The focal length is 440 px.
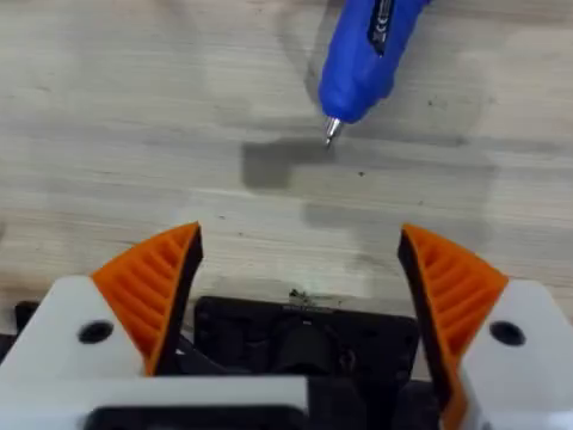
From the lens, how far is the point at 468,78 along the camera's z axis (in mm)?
312

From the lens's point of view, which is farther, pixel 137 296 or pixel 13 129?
pixel 13 129

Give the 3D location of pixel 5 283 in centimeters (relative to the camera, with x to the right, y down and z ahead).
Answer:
(-26.1, 6.4, 40.7)

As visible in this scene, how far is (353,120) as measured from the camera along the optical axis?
29.4 cm

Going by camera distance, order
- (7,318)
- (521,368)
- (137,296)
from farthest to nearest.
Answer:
(7,318), (137,296), (521,368)

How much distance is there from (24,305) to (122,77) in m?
0.238

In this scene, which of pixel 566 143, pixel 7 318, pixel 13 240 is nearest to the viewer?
pixel 566 143

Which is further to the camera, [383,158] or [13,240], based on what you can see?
[13,240]

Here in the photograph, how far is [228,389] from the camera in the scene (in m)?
0.095

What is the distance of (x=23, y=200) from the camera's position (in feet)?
1.218

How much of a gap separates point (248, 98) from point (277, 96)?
2.2 cm

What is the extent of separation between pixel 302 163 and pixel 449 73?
125mm

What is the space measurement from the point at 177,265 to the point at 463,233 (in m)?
0.278

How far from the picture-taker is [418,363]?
41.3 centimetres

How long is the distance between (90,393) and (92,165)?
0.965ft

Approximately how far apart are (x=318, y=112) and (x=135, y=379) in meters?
0.261

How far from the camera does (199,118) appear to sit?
0.335m

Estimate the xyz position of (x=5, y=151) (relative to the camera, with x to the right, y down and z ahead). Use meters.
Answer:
(-0.228, -0.052, 0.355)

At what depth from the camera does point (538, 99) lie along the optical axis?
31.5 centimetres

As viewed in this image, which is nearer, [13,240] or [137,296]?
[137,296]

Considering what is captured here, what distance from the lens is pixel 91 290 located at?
0.130 meters

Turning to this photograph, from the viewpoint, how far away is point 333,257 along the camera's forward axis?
37.6 centimetres

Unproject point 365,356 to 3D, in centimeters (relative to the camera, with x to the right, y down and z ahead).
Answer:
(7.0, 12.6, 38.9)
